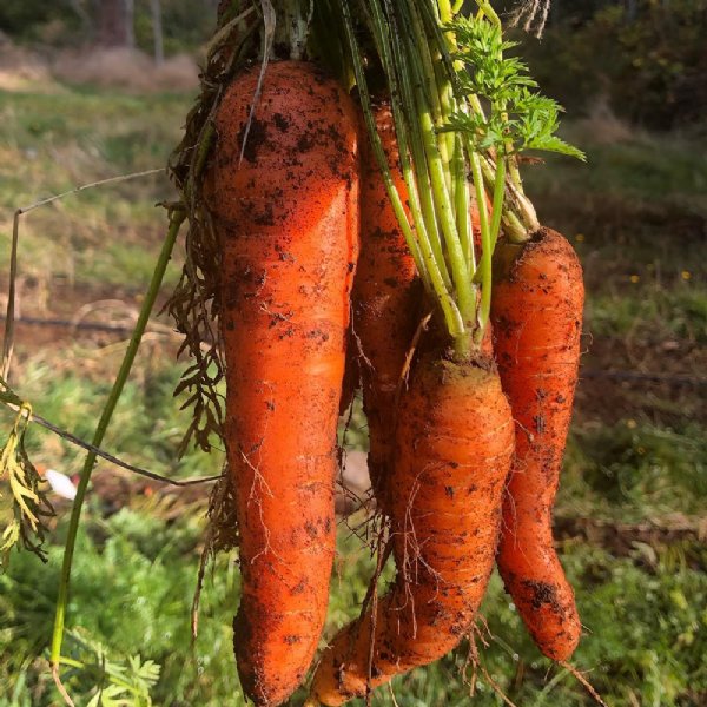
### The orange carrot @ (541, 423) is how far from the plant stem @ (103, 429)?
170 mm

### How far is point (321, 5) to point (543, 482)?
205 mm

### How far away does the plant stem @ (103, 429) sit from the point where this was shot?
419 mm

### dist point (550, 394) to point (422, 65)?
144 mm

### what is distance of point (321, 5) to the camera
382 mm

### What's the camera depth reading for the orange carrot @ (541, 423)?
444 mm

### Point (550, 394) is how far from the camera?
443 mm

### Can you tell how far point (422, 65) is from the camera?
370 mm

